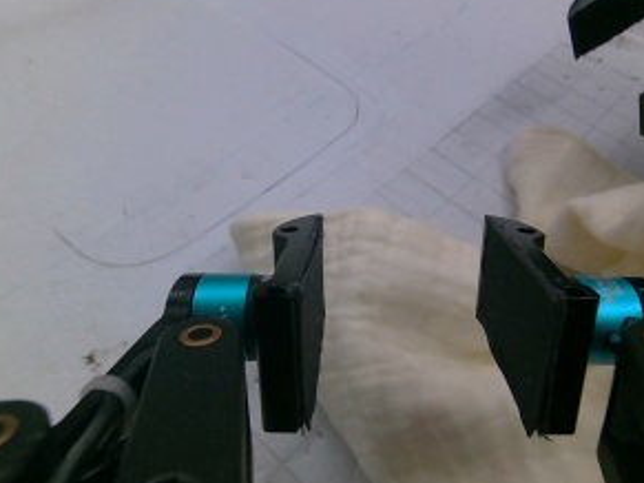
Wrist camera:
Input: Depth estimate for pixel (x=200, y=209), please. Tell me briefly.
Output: Estimated at 7.6 in.
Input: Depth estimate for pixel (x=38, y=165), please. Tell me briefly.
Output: Estimated at 7.9 in.
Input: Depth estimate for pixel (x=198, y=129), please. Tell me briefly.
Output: Estimated at 8.6 in.
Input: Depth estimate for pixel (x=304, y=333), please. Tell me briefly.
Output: Estimated at 3.0 in.
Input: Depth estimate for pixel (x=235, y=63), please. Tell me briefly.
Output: Estimated at 9.8 in.
